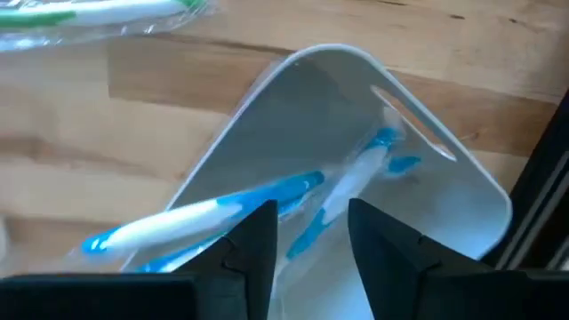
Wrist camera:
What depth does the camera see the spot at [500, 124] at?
215 millimetres
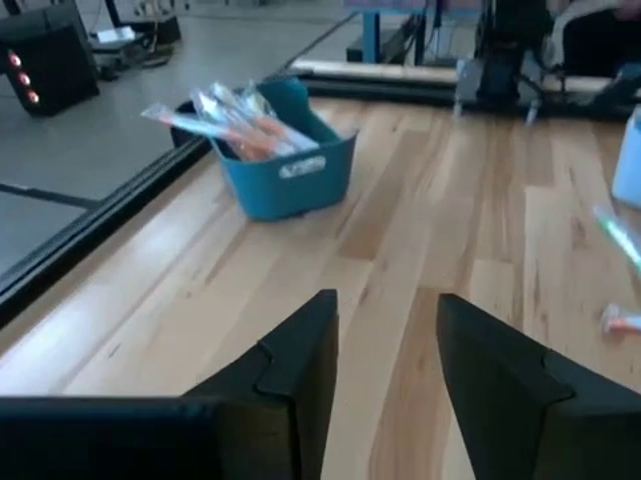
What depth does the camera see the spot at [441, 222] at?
445 millimetres
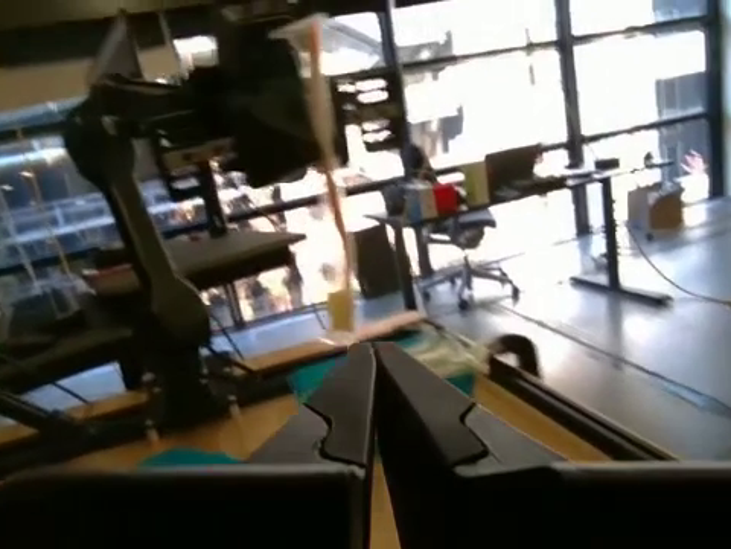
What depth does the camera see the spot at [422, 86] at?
3729 millimetres
